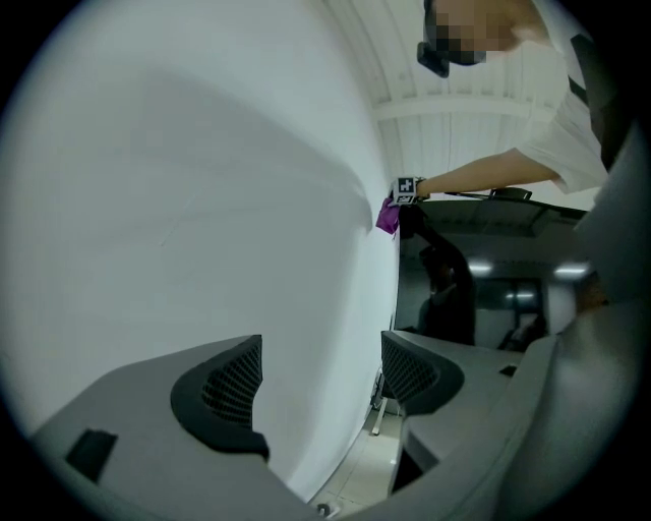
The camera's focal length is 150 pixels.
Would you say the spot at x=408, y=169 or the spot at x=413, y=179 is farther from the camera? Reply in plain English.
The spot at x=408, y=169, I'd say.

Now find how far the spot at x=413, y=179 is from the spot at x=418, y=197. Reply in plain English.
Close to 7.7 centimeters.

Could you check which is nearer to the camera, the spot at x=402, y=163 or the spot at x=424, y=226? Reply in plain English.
The spot at x=424, y=226 is nearer the lens.

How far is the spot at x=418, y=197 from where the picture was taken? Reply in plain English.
49.5 centimeters, roughly.

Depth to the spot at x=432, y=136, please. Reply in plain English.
Estimated at 111.5 centimeters.

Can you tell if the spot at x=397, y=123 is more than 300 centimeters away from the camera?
nope

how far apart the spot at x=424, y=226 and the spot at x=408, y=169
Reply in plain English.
It comes to 156.3 centimeters.

